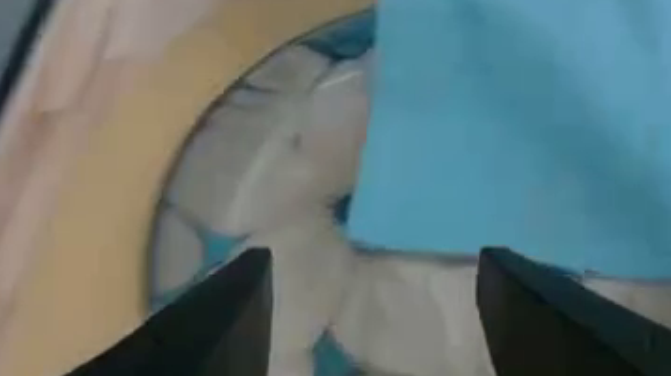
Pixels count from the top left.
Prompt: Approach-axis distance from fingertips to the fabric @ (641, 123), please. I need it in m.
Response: 0.111m forward.

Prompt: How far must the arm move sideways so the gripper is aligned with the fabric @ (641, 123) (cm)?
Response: For the fabric @ (641, 123): 10.4cm to the right.

